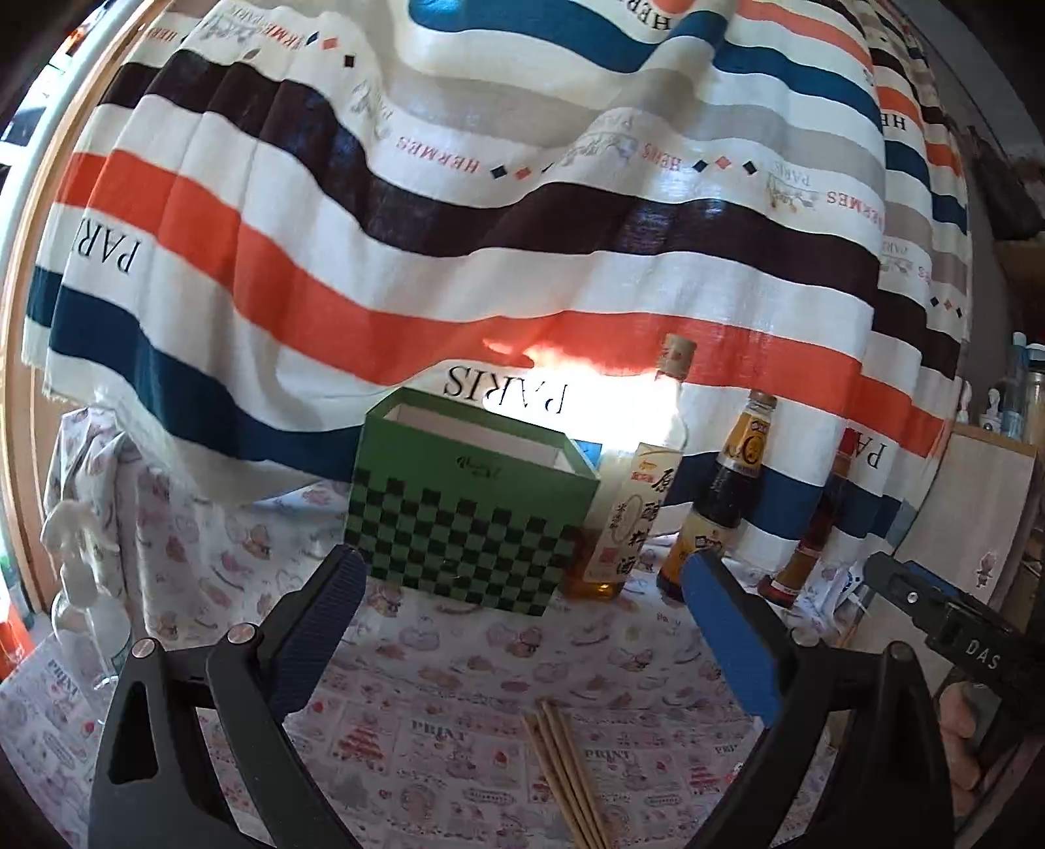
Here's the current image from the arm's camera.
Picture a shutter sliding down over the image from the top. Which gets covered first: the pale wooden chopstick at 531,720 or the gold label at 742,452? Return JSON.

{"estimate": "the gold label"}

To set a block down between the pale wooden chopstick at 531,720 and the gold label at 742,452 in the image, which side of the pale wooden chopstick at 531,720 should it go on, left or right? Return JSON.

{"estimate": "right"}

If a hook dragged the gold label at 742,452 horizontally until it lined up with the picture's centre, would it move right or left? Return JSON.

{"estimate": "left"}

